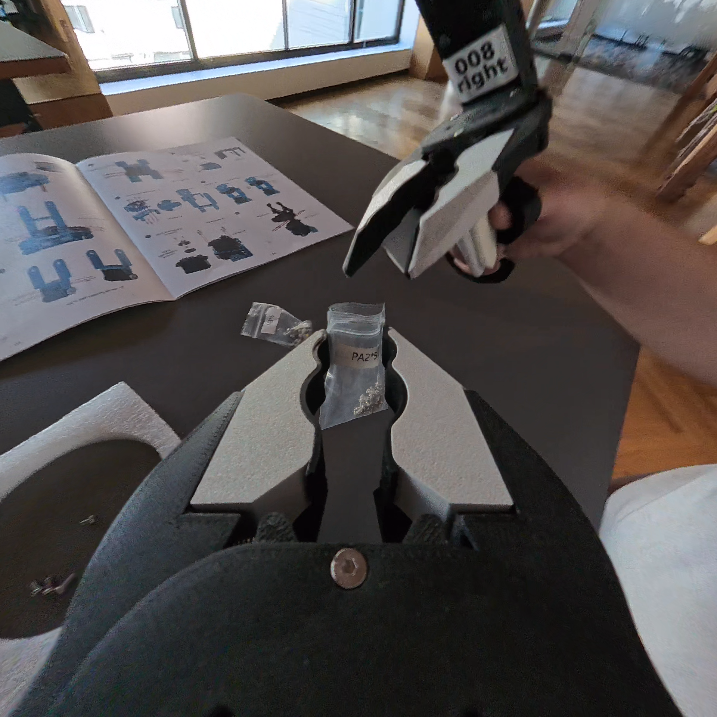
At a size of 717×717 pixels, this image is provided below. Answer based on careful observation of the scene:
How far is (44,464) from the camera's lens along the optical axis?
175mm

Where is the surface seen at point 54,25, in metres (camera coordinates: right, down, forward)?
(-1.790, -1.962, 1.773)

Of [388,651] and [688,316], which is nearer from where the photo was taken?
[388,651]

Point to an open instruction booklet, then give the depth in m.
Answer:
[155, 217], 0.323 m

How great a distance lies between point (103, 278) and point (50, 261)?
0.050m

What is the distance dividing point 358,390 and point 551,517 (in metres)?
0.094

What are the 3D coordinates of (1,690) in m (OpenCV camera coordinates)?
(-0.141, 0.131, 0.119)

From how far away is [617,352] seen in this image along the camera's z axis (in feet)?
0.942

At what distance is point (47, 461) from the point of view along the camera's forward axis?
17.5 cm

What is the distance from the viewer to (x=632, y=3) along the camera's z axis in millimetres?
4766

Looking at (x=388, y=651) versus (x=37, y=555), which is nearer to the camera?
(x=388, y=651)

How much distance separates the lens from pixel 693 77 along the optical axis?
4.799 meters

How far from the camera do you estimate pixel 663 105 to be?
4.996 m

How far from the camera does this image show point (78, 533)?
161 millimetres

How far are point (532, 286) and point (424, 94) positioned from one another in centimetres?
567.2

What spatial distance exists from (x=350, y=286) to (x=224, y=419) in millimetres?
233

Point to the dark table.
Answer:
[485, 368]

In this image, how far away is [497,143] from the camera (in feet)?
0.521

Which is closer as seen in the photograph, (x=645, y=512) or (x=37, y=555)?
(x=37, y=555)
